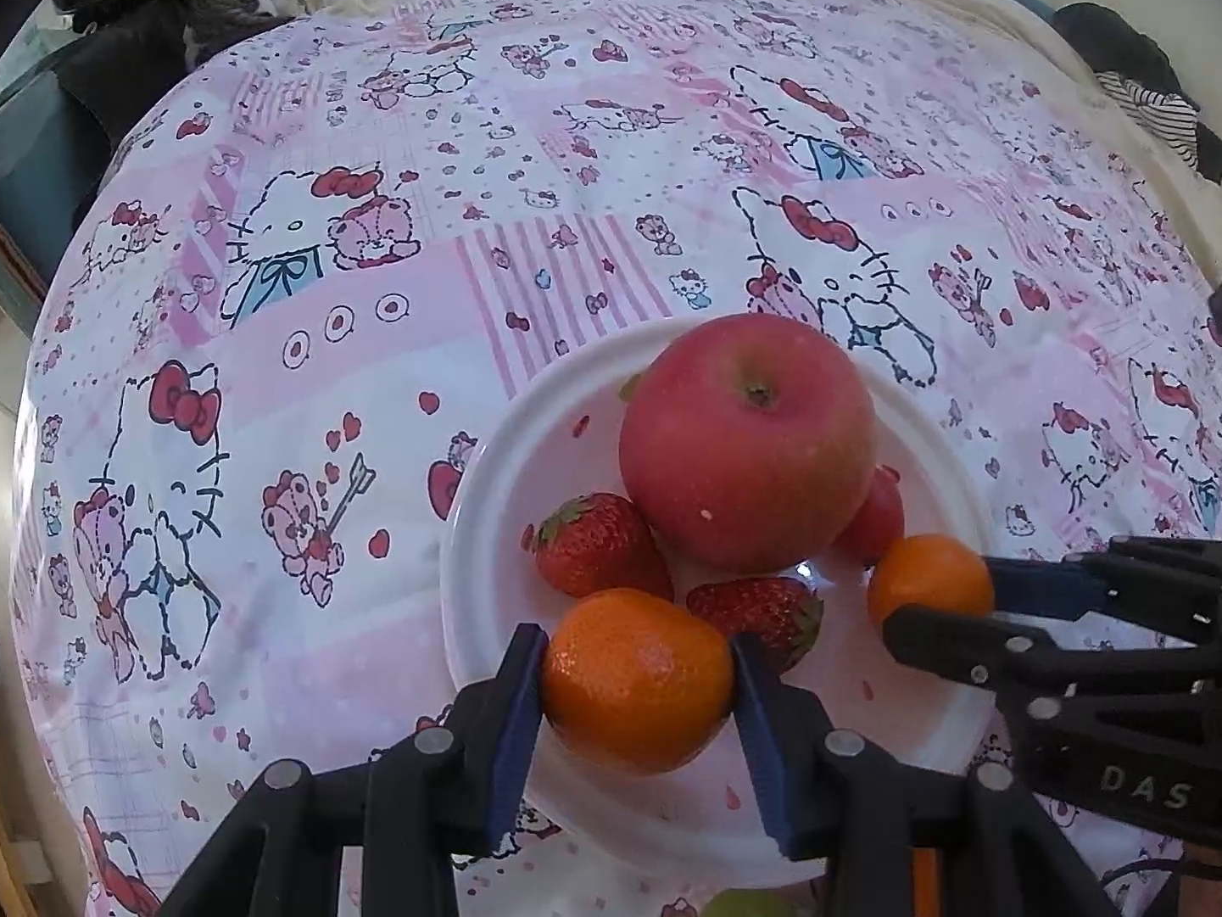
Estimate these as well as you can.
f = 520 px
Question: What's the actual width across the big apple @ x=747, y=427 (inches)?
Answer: 2.9

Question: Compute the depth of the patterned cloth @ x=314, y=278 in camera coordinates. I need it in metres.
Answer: 0.189

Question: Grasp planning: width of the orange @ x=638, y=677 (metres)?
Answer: 0.040

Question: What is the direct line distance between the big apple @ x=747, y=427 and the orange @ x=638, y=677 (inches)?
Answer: 2.7

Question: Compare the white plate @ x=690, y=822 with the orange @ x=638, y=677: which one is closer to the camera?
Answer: orange

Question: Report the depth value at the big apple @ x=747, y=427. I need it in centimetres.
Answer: 13.0

